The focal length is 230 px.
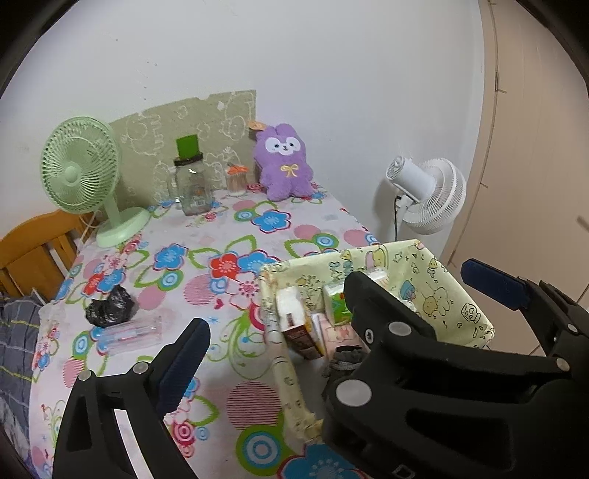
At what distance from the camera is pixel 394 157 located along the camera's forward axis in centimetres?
74.6

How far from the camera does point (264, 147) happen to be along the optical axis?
522 millimetres

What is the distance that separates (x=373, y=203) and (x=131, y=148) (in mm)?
866

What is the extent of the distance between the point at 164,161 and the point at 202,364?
55.0 cm

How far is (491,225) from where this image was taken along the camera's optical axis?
31.73 inches

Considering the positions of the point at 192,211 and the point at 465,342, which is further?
the point at 192,211

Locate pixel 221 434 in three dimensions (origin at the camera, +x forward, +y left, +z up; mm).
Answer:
(168, 77, -178)

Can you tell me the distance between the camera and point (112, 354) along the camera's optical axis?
0.218m

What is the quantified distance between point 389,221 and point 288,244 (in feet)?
2.294

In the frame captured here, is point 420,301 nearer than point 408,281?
Yes

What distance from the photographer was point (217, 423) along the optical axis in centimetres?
17.7

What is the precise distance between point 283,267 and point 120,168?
1.386ft

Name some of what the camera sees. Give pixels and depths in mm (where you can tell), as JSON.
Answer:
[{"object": "black crumpled bag", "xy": [110, 308], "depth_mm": 244}, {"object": "clear plastic pack", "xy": [131, 332]}, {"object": "purple plush toy", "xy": [285, 166], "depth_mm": 520}]

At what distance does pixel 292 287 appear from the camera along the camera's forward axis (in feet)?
0.720

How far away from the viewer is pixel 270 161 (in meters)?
0.520

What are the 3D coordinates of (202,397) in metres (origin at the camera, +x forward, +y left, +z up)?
(0.199, 0.104, -0.152)

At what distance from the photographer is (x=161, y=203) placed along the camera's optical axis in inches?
22.42
